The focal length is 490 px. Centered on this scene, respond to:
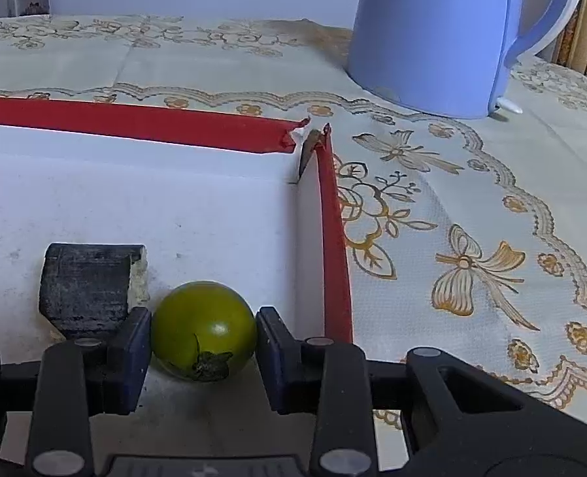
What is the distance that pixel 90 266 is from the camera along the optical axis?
14.8cm

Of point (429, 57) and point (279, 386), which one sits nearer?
point (279, 386)

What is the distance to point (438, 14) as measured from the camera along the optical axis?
357mm

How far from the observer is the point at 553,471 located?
2.17 inches

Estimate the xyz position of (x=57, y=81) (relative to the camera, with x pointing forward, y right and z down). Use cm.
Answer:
(33.9, -18.3, -12.4)

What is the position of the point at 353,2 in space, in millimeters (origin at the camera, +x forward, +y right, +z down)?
(944, 144, -491)

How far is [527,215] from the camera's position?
0.935ft

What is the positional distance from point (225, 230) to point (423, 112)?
0.247 metres

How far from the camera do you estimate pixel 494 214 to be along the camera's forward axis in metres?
0.279

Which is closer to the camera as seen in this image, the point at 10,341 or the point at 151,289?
the point at 10,341

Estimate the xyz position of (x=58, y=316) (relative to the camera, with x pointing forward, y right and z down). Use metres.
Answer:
(0.138, -0.072, 0.025)

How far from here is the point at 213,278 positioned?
0.658 ft

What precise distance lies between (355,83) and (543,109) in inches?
8.72

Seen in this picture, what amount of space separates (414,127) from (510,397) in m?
0.316

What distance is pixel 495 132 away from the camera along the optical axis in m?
0.390

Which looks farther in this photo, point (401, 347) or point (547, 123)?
point (547, 123)

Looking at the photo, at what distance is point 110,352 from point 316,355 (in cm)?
4.3

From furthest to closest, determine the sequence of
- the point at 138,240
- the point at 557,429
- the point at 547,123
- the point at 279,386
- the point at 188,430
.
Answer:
1. the point at 547,123
2. the point at 138,240
3. the point at 188,430
4. the point at 279,386
5. the point at 557,429

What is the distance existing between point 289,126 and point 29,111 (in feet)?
0.472

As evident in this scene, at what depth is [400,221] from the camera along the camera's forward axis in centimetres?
25.9

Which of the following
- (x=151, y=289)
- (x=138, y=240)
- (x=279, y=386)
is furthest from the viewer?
(x=138, y=240)

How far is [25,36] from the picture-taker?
41.5 cm

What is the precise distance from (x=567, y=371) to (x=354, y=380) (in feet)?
0.530
